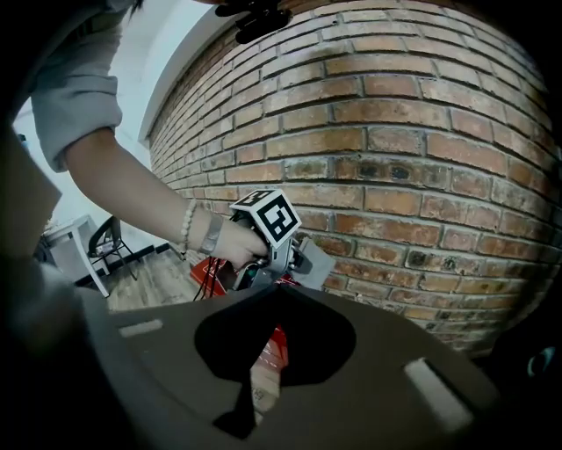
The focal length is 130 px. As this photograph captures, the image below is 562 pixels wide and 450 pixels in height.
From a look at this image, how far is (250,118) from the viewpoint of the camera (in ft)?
1.04

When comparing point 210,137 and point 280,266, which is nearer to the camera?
point 280,266

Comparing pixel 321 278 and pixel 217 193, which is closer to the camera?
pixel 321 278

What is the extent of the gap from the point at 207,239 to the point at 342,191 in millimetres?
264

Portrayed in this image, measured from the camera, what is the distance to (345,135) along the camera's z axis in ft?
0.74

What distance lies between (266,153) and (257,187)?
4.00 inches

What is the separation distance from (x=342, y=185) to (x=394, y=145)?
0.13 m

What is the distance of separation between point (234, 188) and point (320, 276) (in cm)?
37.6

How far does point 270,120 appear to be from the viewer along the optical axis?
0.29 metres

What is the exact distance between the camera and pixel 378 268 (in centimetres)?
26.7

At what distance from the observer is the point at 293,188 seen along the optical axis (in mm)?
324

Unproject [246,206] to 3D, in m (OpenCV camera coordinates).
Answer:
(-0.048, -0.020, 0.177)

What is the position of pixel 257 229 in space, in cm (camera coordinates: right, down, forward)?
(-3.5, 1.3, 19.5)

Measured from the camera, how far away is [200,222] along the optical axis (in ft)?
0.48

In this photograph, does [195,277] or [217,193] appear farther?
[217,193]

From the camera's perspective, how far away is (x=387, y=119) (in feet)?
0.56

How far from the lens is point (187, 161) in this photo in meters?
0.57

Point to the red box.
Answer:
[273,344]
